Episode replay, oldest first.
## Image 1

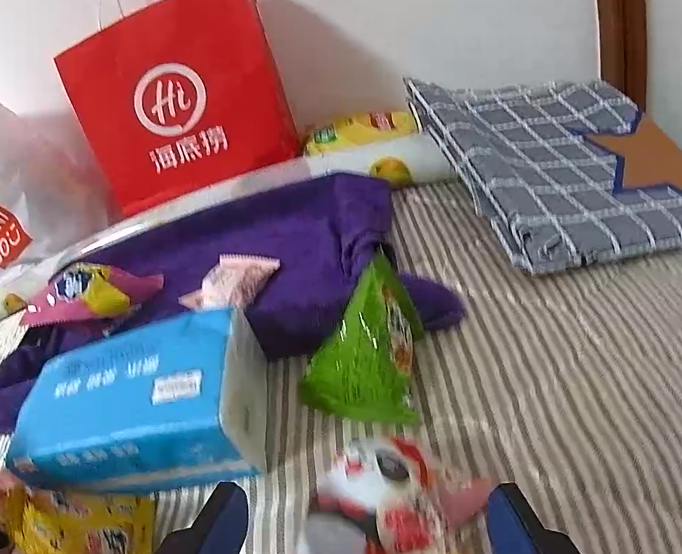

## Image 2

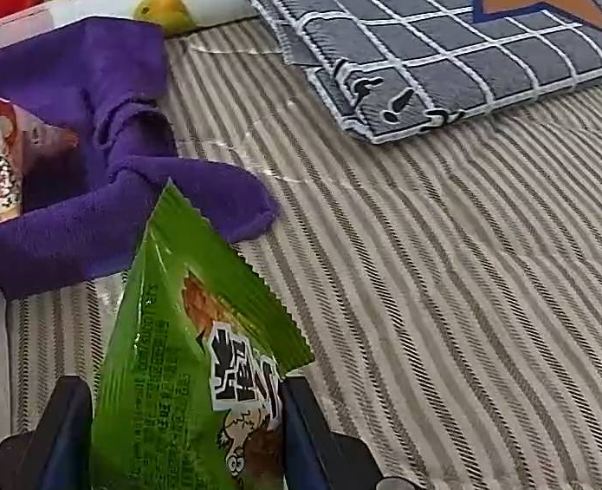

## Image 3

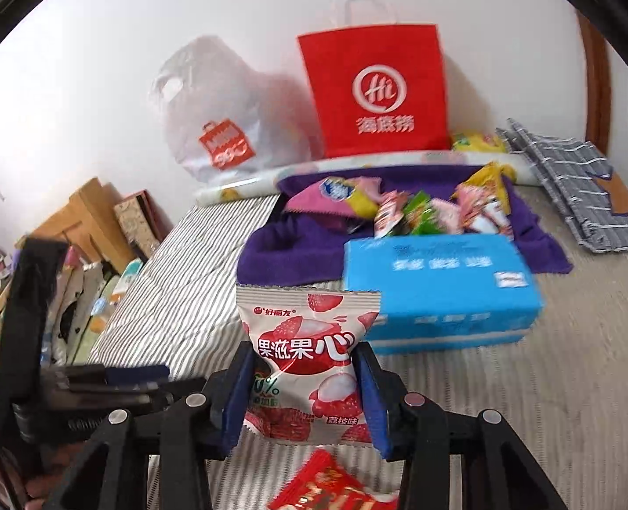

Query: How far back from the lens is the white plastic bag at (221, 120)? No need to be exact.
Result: The camera depth at the white plastic bag at (221, 120) is 0.41 meters.
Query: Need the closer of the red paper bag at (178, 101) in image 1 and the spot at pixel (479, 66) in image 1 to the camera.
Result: Of the red paper bag at (178, 101) in image 1 and the spot at pixel (479, 66) in image 1, the camera is closer to the red paper bag at (178, 101) in image 1.
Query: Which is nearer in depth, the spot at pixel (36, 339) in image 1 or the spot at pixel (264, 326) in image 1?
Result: Depth-wise, of the spot at pixel (36, 339) in image 1 and the spot at pixel (264, 326) in image 1, the nearer is the spot at pixel (264, 326) in image 1.
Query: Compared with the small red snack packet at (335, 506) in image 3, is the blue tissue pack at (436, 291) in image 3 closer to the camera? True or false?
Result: False
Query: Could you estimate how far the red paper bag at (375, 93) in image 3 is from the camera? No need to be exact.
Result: The red paper bag at (375, 93) in image 3 lies at roughly 0.39 meters from the camera.
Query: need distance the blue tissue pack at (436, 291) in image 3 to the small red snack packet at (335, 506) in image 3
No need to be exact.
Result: distance from the blue tissue pack at (436, 291) in image 3 to the small red snack packet at (335, 506) in image 3 is roughly 0.15 meters
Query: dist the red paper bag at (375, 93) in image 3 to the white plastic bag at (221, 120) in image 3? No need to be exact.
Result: The red paper bag at (375, 93) in image 3 and the white plastic bag at (221, 120) in image 3 are 0.26 meters apart.
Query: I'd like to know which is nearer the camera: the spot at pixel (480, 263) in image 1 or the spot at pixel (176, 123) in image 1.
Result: Comparing how far the spot at pixel (480, 263) in image 1 and the spot at pixel (176, 123) in image 1 are from the camera, the nearer is the spot at pixel (480, 263) in image 1.
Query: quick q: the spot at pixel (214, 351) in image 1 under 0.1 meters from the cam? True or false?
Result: False
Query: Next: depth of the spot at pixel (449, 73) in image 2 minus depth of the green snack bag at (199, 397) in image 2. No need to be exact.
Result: The range offset of the spot at pixel (449, 73) in image 2 beyond the green snack bag at (199, 397) in image 2 is 0.18 meters.
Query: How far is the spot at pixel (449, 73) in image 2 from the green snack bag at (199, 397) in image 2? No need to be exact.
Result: The direct distance between the spot at pixel (449, 73) in image 2 and the green snack bag at (199, 397) in image 2 works out to 0.23 meters.
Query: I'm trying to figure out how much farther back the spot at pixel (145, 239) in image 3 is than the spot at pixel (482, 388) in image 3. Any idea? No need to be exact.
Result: How much farther the spot at pixel (145, 239) in image 3 is than the spot at pixel (482, 388) in image 3 from the camera: 0.60 meters.
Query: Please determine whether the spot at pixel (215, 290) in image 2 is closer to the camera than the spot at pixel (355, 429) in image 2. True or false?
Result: True
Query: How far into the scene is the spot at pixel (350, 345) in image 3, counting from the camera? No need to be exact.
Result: The picture puts the spot at pixel (350, 345) in image 3 at a depth of 0.10 meters.
